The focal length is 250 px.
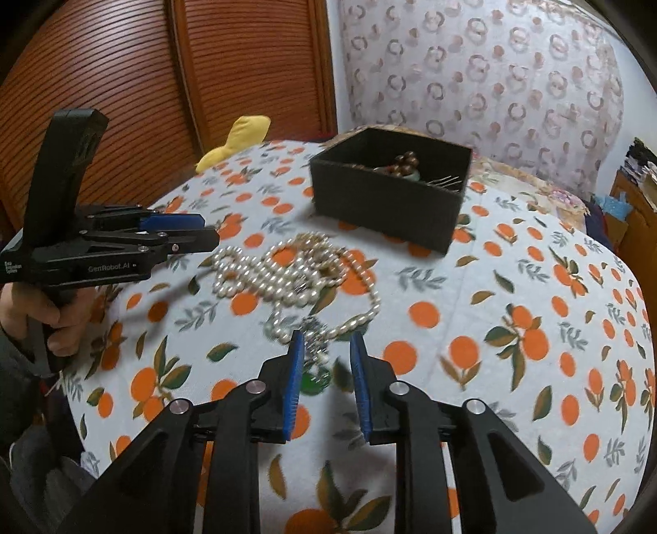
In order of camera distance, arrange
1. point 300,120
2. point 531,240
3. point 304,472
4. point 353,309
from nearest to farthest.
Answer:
point 304,472 < point 353,309 < point 531,240 < point 300,120

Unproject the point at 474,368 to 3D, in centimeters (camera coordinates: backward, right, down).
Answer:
(-12.6, 8.9, 5.5)

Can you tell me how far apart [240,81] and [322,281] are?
95.8 cm

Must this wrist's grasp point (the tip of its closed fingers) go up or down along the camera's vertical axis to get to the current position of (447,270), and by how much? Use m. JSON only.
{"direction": "up", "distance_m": 0.041}

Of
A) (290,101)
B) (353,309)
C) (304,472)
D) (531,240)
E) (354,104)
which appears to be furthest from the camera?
(354,104)

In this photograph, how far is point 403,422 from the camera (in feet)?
0.21

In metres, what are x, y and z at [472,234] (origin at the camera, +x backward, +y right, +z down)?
(-0.206, 0.136, -0.040)

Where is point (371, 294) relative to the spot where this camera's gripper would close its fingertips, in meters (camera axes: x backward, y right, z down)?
(-0.041, 0.029, -0.025)

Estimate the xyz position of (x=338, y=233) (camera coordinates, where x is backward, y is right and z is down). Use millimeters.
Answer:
(-218, 10, -38)

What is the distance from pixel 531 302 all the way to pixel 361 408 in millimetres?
167

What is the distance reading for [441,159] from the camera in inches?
9.47

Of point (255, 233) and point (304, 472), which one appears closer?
point (304, 472)

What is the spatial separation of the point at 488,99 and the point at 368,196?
196.5cm

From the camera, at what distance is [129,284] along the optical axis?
0.20 m

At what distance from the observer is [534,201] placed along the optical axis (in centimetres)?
76.3

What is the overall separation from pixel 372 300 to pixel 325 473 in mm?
112

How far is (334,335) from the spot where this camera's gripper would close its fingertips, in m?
0.02

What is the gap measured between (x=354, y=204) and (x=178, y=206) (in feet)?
0.81

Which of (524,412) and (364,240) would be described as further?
(364,240)

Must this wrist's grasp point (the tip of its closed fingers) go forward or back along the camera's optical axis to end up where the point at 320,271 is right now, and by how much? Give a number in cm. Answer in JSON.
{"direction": "forward", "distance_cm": 5.8}

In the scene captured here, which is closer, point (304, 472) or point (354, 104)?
point (304, 472)

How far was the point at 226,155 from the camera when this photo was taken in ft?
1.75

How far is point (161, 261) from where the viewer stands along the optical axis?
139 millimetres

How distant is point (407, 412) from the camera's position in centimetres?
6.6

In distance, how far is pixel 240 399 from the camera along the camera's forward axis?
0.07 meters

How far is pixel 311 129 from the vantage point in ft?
3.73

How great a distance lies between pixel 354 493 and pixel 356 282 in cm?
13.6
